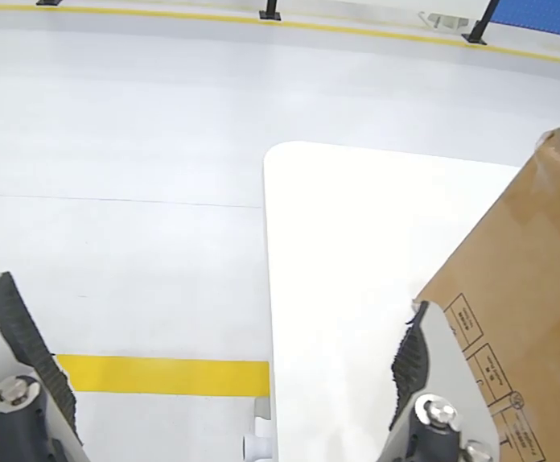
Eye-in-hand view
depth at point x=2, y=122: 4.9ft
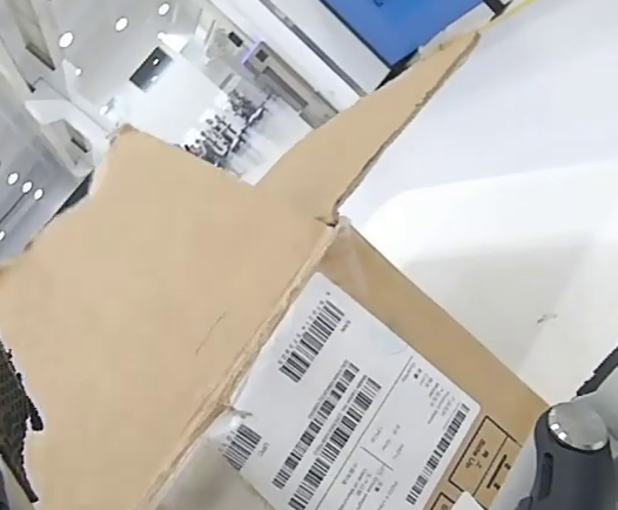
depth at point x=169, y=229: 0.8ft
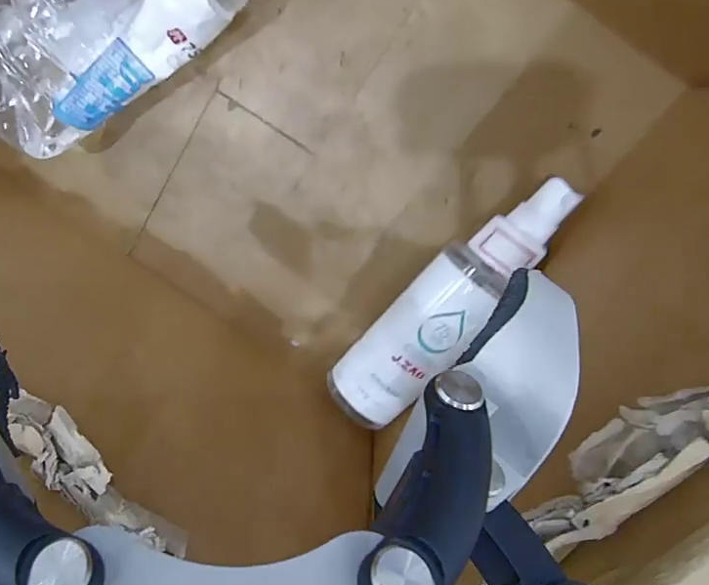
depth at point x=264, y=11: 0.7ft
